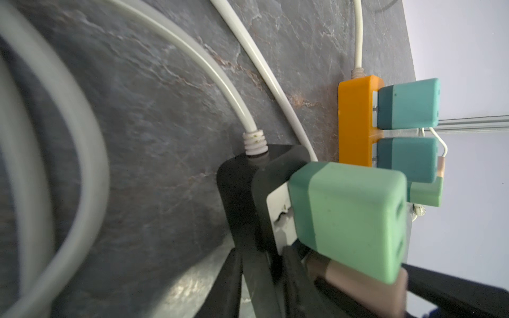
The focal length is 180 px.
Q: Is the black power strip at column 239, row 179's center x pixel coordinate less than the orange strip at column 355, row 121's?
A: Yes.
Q: To guard the orange strip at column 355, row 121 against a sideways collision with the black power strip at column 239, row 179, on which side of the orange strip at column 355, row 121 should a bumper go, left or right?
A: Left.
Q: Using top-left origin pixel coordinates, which of the orange strip at column 355, row 121 or the mint green plug at column 350, row 217 has the minimum vertical coordinate?
A: The orange strip.
Q: From the wrist camera's view, if the gripper slides right, is it moving away from or toward the pale pink plug at column 358, row 286?
A: Toward.
Q: Would the pale pink plug at column 358, row 286 have to move rightward in the picture to reach its centre?
A: No.
Q: With columns numbered from the left edge, is the column shift that would bring the mint green plug at column 350, row 217 to the centre negative or positive?
A: Negative.
